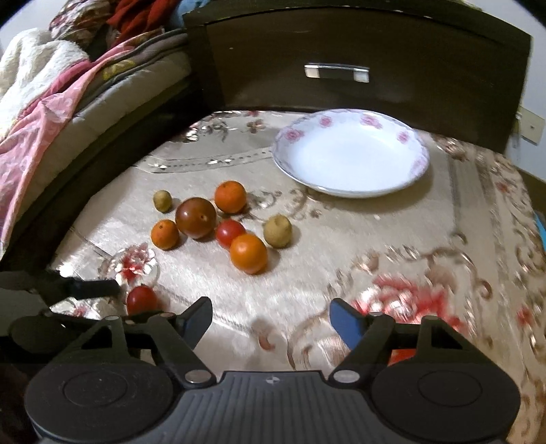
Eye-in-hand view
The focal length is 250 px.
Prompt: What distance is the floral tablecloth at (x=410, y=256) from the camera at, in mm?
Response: approximately 199 millimeters

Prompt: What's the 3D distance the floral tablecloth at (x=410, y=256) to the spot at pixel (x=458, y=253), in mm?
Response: approximately 51 millimeters

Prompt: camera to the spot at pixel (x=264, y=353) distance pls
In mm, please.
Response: approximately 174 millimeters

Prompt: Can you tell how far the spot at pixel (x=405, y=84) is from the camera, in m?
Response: approximately 0.26 meters

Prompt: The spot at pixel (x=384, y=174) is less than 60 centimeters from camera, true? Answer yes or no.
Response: yes

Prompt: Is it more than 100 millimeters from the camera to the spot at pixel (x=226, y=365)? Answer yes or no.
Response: yes

